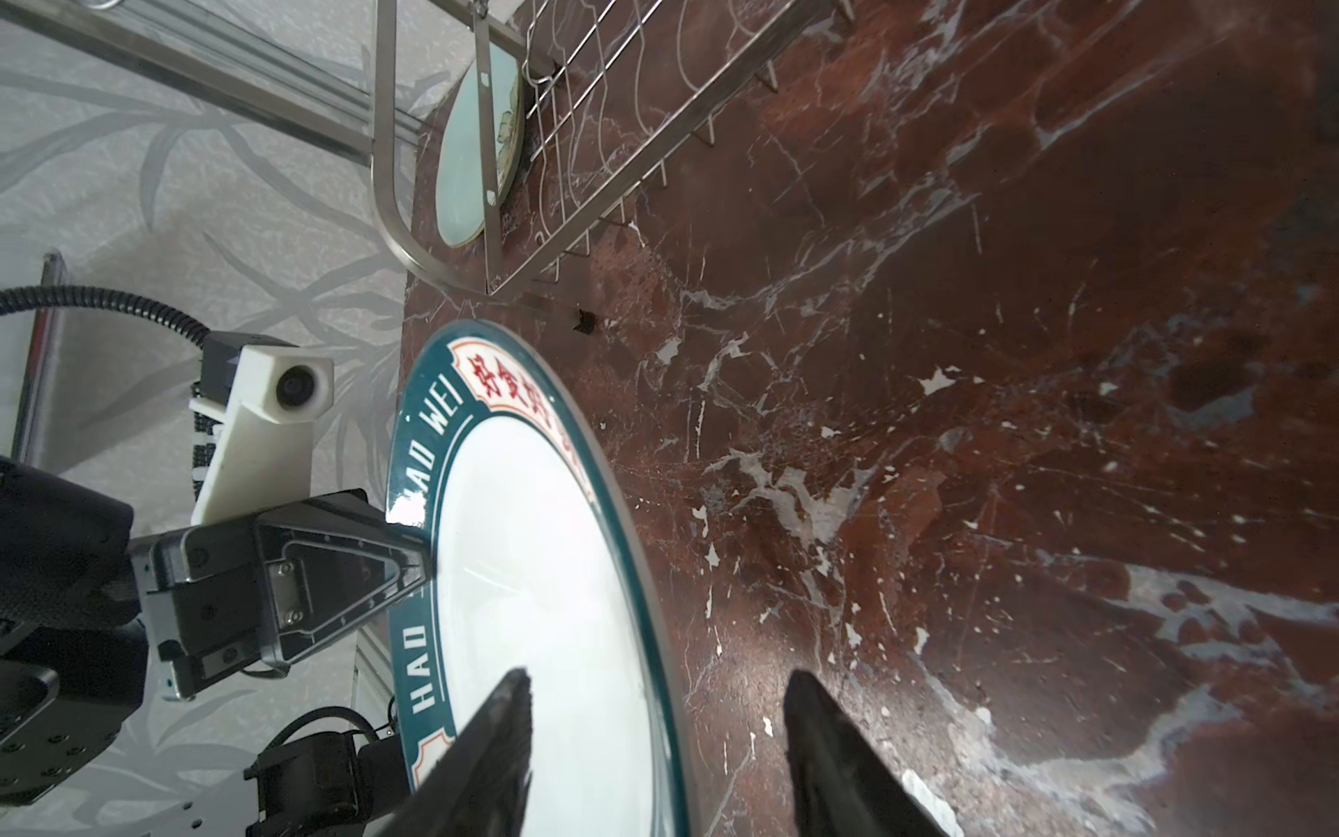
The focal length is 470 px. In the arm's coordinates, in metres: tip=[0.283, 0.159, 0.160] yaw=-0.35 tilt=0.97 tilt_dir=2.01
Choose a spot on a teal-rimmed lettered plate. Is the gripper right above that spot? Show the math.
Teal-rimmed lettered plate: pixel (537, 597)
Spot straight below the gripper: (905, 587)
Gap right in the image ≈ -0.078 m
Gap up in the image ≈ 0.004 m
Image right, in the arm's axes = (cos(yaw), sin(yaw)) = (cos(-0.35), sin(-0.35)) = (0.939, -0.343)
Image up, in the arm's axes = (-sin(yaw), cos(yaw)) = (0.343, 0.939)
Move = gap right * image right + gap up * image up = -0.078 * (0.939, -0.343) + 0.004 * (0.343, 0.939) = (-0.072, 0.031) m
Goal = tip + move = (0.283, 0.159) + (-0.072, 0.031) = (0.211, 0.190) m
Length of the move = sqrt((-0.072)^2 + 0.031^2) = 0.078 m
Lined up (within 0.02 m)? 0.078 >= 0.02, so no
